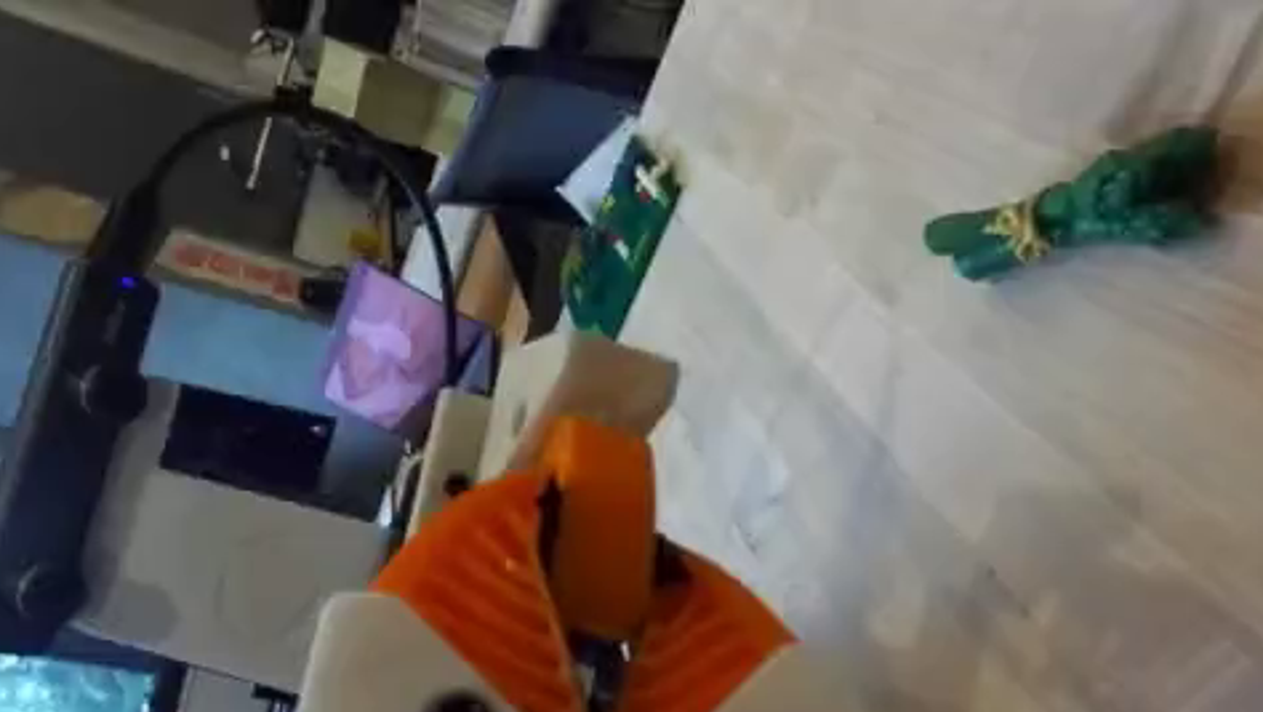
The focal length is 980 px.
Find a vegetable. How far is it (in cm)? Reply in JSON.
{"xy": [1077, 198], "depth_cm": 30.5}
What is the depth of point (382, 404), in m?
1.772
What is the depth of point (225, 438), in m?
1.924
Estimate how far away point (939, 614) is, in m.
0.351
